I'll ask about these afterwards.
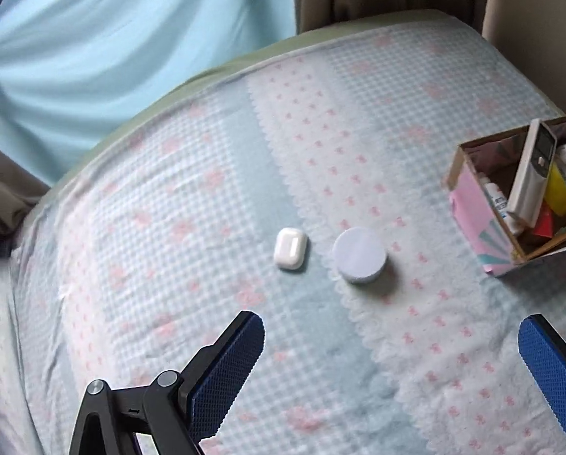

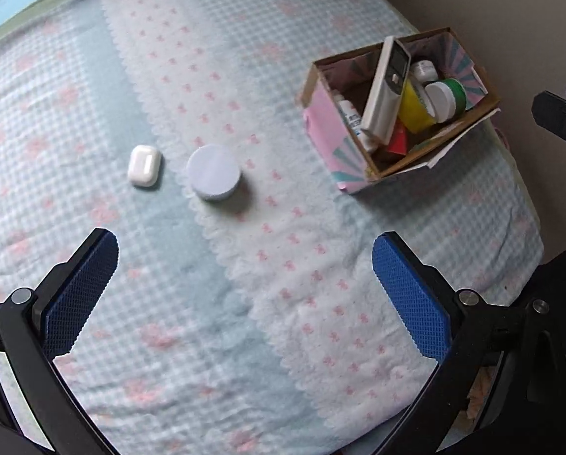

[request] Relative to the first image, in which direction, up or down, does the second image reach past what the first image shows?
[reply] Down.
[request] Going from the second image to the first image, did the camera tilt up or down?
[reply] Up.
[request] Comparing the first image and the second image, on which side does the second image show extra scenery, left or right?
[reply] Right.
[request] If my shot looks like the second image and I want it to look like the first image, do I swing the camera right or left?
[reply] Left.
